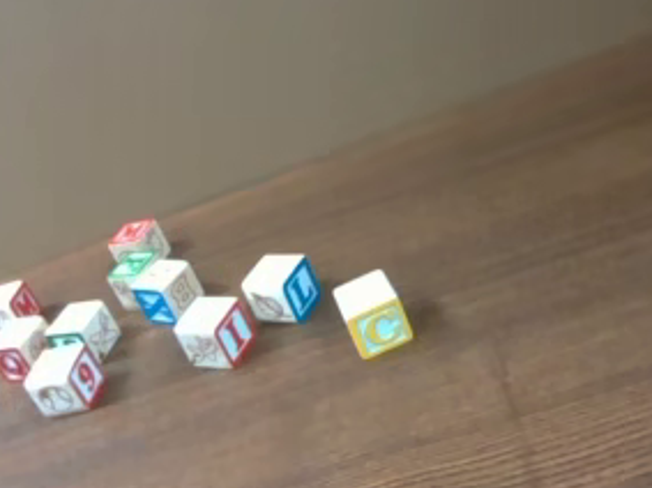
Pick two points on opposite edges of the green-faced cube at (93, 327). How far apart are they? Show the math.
Actual size ~ 4.0 cm
Edges: (57, 319), (117, 333)
Apparent size = sqrt((117 - 57)**2 + (333 - 319)**2) = 62 px
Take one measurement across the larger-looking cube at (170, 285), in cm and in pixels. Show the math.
Actual size ~ 4.5 cm
Edges: (143, 313), (190, 266)
Apparent size = sqrt((190 - 143)**2 + (313 - 266)**2) = 66 px
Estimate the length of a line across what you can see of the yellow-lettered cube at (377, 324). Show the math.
Actual size ~ 3.9 cm
Edges: (358, 280), (389, 349)
Apparent size = sqrt((389 - 358)**2 + (349 - 280)**2) = 76 px
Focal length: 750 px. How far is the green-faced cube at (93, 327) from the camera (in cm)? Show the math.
Depth = focal length * actual size / apparent size = 750 * 4.0 / 62 = 48.4 cm
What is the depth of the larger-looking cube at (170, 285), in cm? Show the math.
Depth = focal length * actual size / apparent size = 750 * 4.5 / 66 = 51.1 cm
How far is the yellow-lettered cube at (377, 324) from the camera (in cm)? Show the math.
Depth = focal length * actual size / apparent size = 750 * 3.9 / 76 = 38.5 cm
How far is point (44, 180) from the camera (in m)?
0.633
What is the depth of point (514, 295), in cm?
39.4
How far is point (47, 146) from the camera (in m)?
0.621
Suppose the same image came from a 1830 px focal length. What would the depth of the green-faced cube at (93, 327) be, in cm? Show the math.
Depth = focal length * actual size / apparent size = 1830 * 4.0 / 62 = 118.1 cm
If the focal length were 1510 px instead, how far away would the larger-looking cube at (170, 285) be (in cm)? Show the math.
Depth = focal length * actual size / apparent size = 1510 * 4.5 / 66 = 103.0 cm
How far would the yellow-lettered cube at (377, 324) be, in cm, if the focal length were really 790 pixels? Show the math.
Depth = focal length * actual size / apparent size = 790 * 3.9 / 76 = 40.5 cm
